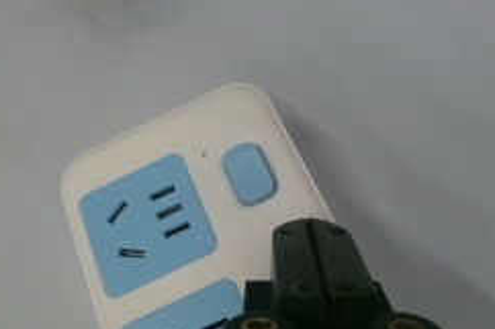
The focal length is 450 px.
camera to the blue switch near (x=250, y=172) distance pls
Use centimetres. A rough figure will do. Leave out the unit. 12
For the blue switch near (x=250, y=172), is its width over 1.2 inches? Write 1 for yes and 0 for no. 0
